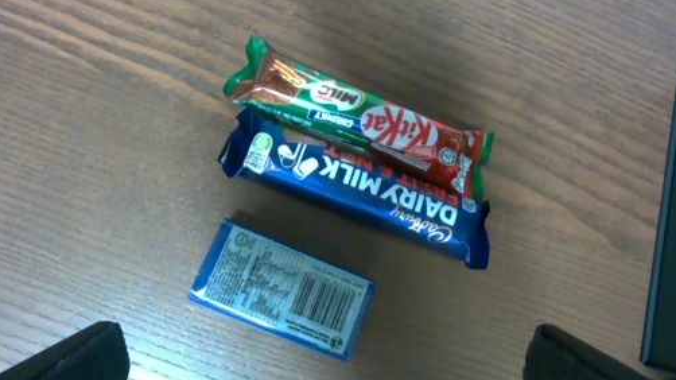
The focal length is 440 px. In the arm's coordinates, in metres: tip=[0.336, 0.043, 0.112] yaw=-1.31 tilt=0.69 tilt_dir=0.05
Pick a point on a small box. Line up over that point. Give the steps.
Small box: at (280, 286)
Where the gripper would land: (280, 319)
Error right in the picture ≈ 0.000 m
Error up in the picture ≈ 0.015 m
Picture right, in the arm's axes = (cos(yaw), sin(yaw)) = (cos(-1.31), sin(-1.31)) = (0.258, -0.966)
Picture up, in the arm's axes = (-sin(yaw), cos(yaw)) = (0.966, 0.258)
Move = error right × picture right + error up × picture up = 0.000 × (0.258, -0.966) + 0.015 × (0.966, 0.258) = (0.014, 0.004) m
New position = tip + move = (0.336, 0.043) + (0.014, 0.004) = (0.350, 0.047) m
Distance to move = √(0.014² + 0.004²) = 0.015 m
Lined up before moving (within 0.02 m)? 0.015 < 0.02, so yes
